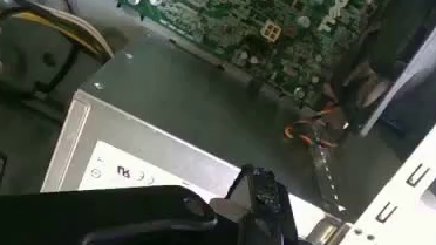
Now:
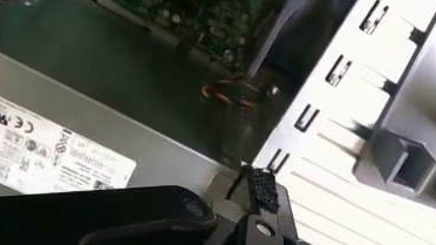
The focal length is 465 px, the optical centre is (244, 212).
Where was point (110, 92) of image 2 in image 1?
[221, 144]
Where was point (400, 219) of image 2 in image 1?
out of view
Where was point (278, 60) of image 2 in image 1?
[385, 117]
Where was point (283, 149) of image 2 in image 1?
[392, 202]
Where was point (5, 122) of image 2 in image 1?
[128, 175]
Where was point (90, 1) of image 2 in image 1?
[169, 43]
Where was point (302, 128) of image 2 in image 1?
[413, 183]
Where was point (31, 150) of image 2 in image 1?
hidden
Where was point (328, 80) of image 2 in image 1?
out of view
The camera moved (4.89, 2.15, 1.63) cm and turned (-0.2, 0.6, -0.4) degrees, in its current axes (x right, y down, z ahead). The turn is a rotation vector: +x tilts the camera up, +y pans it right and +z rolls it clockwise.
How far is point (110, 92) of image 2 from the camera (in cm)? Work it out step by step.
Match in image 1: (221, 144)
Lens distortion: small
Without the rotation = (221, 144) rotated by (0.2, -0.6, 0.4) degrees = (217, 142)
Parallax in x = 217 - 110 = 107 px
Pixels from centre = 217 - 244 = -27 px
Depth = (focal length * move right - pixels from centre * move ahead) / parallax = (465 * 4.89 - (-27) * 1.63) / 107 = (2273.85 - (-44.01)) / 107 = 2317.86 / 107 = 21.7 cm
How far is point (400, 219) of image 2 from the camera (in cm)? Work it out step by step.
Match in image 1: out of view, so can't triangulate
Estimated depth ~ 41.5 cm
